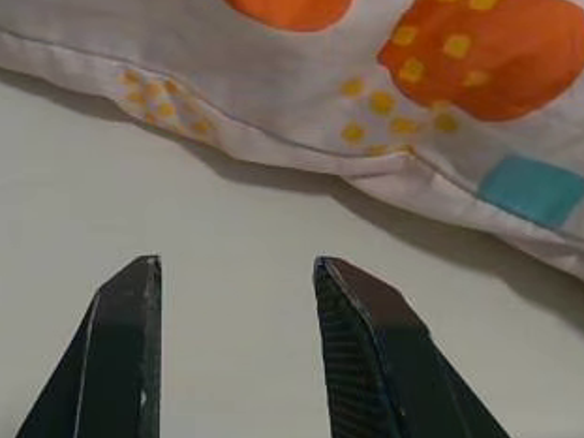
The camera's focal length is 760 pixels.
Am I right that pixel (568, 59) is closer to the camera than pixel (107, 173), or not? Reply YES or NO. YES
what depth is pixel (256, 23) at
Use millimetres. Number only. 287
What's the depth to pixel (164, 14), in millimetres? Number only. 298
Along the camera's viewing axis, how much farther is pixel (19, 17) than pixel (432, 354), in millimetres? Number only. 221
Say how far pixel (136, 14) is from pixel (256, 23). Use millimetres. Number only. 52
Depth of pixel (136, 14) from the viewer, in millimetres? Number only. 300
